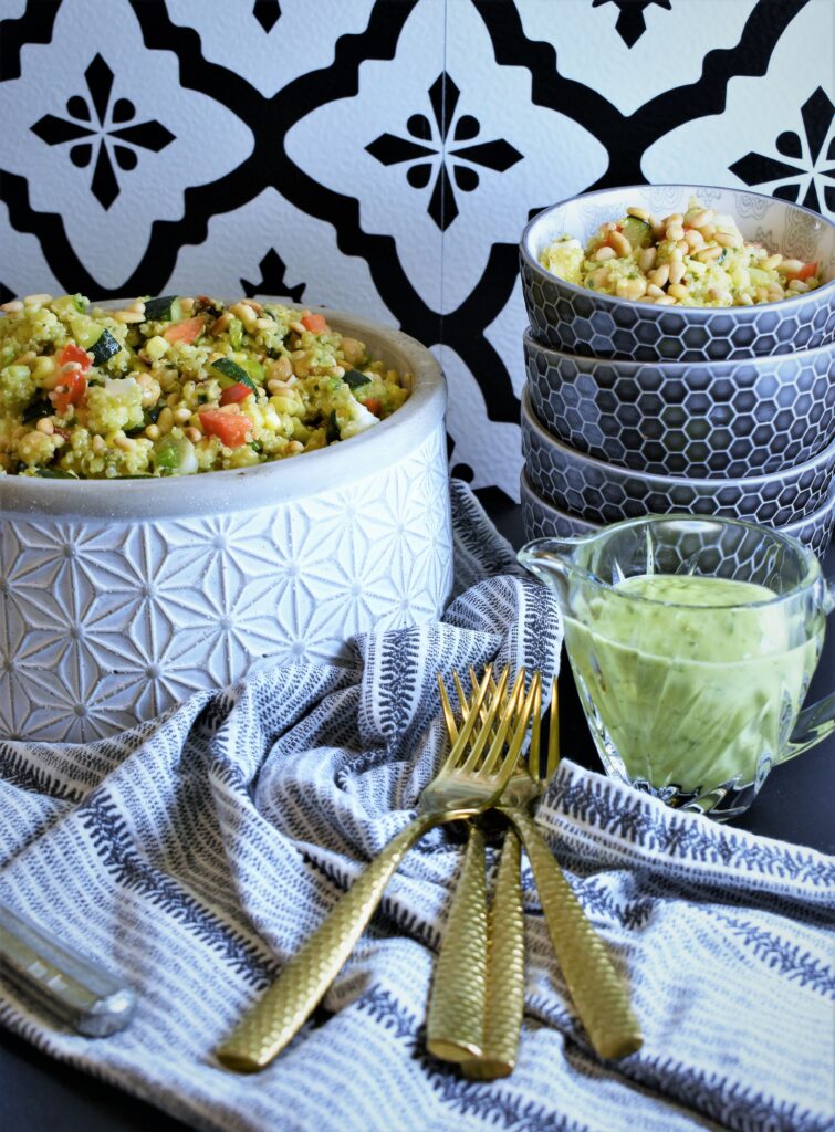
Of the quinoa salad at <680, 263> and the gold fork at <364, 894>, the one in front from the camera's view is the gold fork.
The distance from the camera to the hammered gold fork handle at <581, 950> comes out to 746mm.
In the real scene, the hammered gold fork handle at <581, 950> and the glass creamer pitcher at <691, 651> are separated by 128mm, point to point.
